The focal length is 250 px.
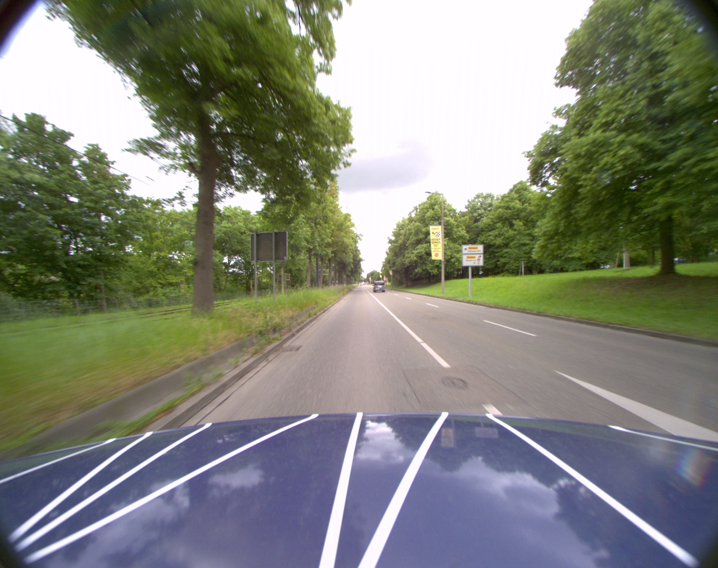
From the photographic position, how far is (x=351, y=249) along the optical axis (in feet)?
135

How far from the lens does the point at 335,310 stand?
15.9 meters

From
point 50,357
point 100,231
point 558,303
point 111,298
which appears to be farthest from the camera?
point 111,298

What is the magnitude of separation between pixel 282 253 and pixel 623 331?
12.0 meters

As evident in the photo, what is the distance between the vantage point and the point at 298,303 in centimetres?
1138

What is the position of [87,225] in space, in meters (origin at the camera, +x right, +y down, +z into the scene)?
(-17.13, -3.83, 15.79)

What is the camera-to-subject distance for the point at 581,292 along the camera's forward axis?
14017 mm

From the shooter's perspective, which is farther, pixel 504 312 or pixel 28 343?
pixel 504 312

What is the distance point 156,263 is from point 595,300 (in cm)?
3842

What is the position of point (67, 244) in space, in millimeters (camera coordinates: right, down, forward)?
(-18014, -2578, 15504)

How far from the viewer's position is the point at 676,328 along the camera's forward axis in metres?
6.81

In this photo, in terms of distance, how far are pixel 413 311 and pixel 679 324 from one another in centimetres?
859

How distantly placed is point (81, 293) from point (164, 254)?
964 cm

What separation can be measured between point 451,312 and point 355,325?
516 centimetres

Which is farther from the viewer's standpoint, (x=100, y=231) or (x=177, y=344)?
(x=100, y=231)

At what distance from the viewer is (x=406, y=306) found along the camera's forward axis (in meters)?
15.8

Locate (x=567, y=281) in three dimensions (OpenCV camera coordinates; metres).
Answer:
(13.83, -0.33, 16.83)

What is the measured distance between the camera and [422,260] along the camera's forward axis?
1733 inches

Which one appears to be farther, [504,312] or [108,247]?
[108,247]

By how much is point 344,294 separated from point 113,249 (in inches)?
854

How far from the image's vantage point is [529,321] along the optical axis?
9.85 metres

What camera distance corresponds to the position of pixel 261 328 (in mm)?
6568

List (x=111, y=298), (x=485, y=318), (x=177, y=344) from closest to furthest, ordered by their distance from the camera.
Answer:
(x=177, y=344) < (x=485, y=318) < (x=111, y=298)
